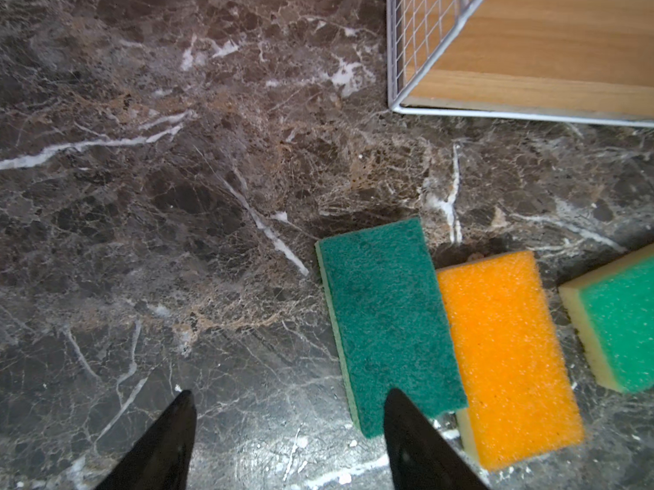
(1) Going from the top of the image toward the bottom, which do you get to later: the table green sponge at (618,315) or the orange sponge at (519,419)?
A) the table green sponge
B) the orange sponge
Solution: B)
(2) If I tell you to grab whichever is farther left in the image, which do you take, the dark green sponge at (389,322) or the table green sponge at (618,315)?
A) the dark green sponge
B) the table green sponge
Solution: A)
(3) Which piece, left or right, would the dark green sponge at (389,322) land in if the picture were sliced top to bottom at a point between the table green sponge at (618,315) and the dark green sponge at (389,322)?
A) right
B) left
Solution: B)
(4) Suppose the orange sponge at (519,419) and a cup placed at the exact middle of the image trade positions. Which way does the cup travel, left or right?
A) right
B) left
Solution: A)
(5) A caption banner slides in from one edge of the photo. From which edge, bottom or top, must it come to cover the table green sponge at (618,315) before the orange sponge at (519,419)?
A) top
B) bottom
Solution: A)
